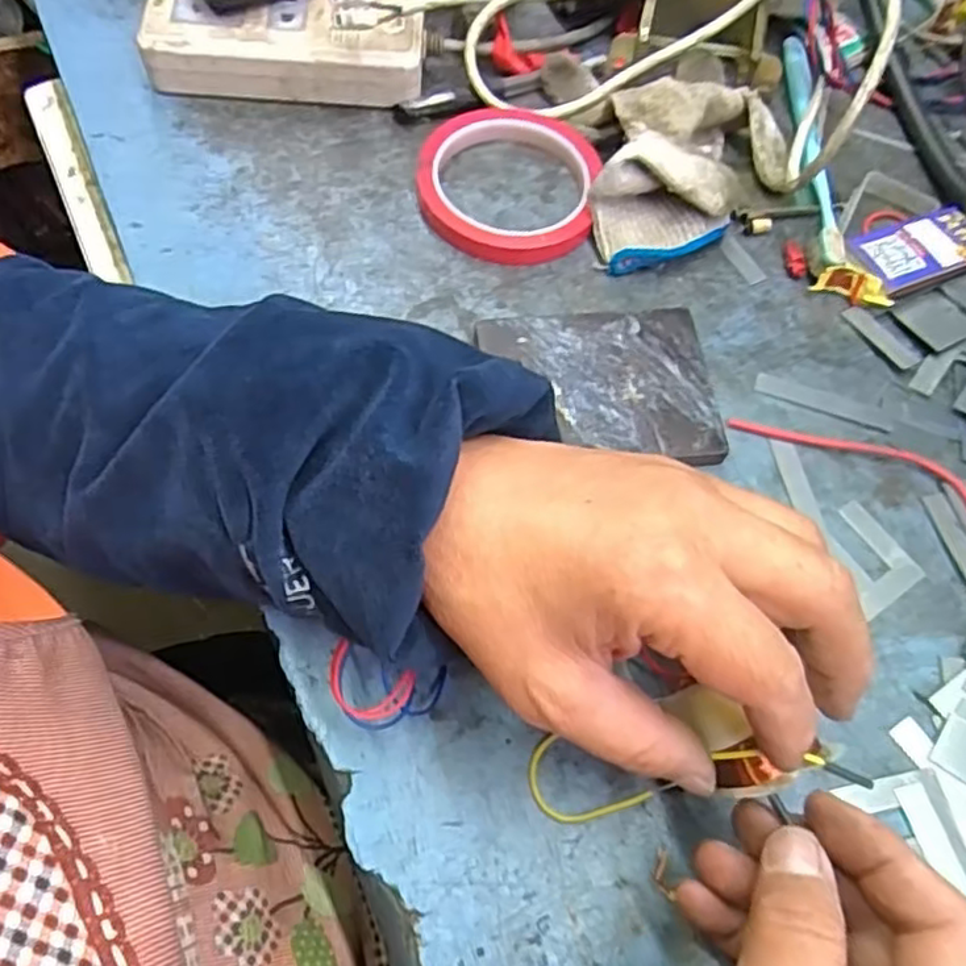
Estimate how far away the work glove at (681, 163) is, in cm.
41.0
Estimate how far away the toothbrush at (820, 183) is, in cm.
43.6
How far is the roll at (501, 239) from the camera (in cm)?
41.4
